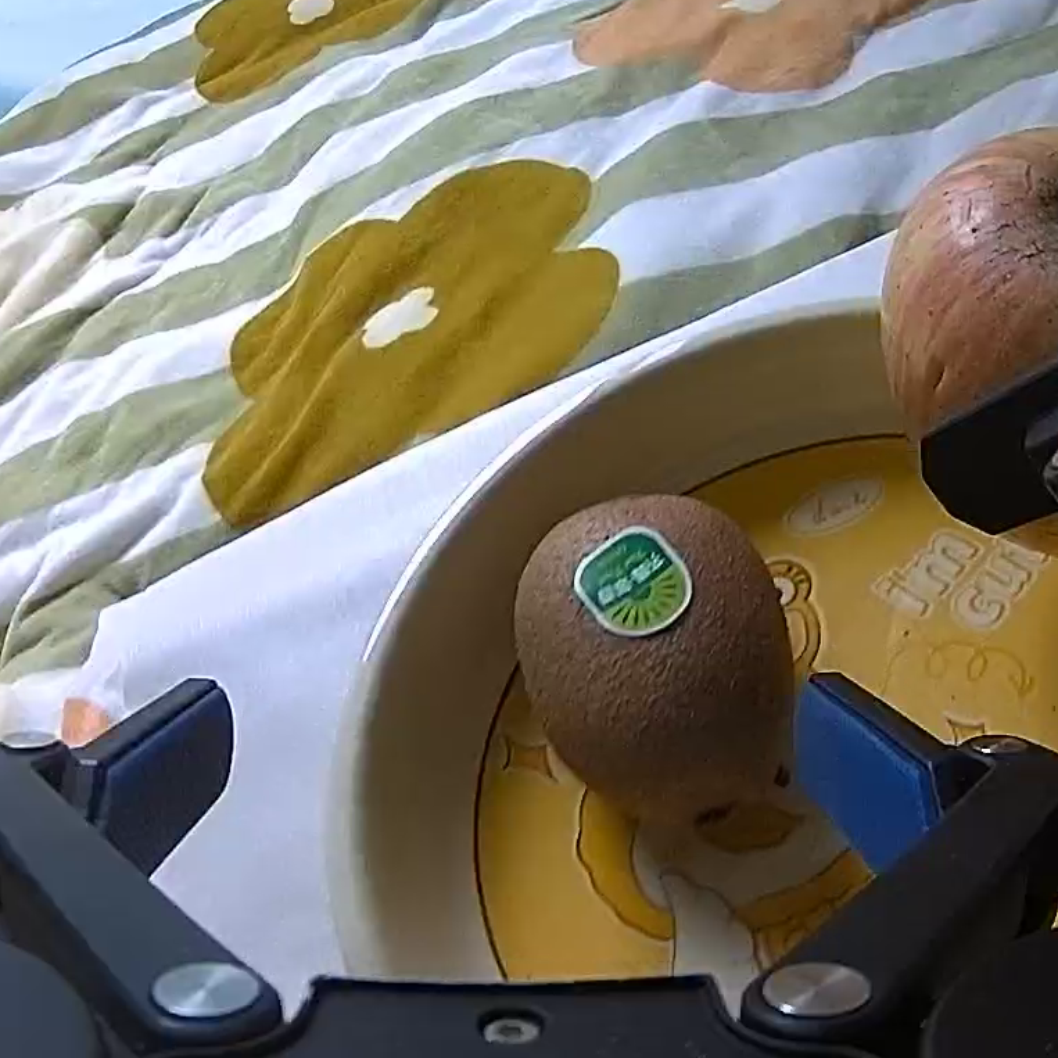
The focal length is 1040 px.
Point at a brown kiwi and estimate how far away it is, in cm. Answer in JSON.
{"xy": [656, 656], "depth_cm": 17.1}
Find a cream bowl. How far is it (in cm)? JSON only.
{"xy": [420, 594], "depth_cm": 20.1}
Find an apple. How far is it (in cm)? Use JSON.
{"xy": [1030, 275], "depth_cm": 13.2}
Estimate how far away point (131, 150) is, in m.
0.919
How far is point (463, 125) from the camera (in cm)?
74.6
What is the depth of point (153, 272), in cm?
77.5
